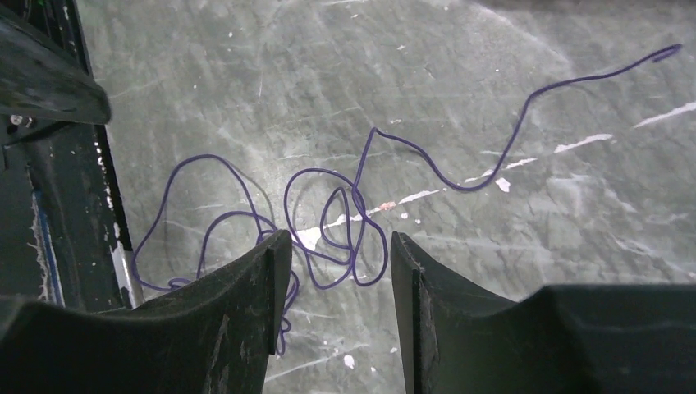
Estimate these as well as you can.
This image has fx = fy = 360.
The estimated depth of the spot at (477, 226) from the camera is 20.9 cm.
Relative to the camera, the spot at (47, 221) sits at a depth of 26.9 cm.
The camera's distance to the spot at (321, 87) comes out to 23.3 cm.
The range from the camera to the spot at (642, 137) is 19.4 cm.
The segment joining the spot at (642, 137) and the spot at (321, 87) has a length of 18.8 cm.
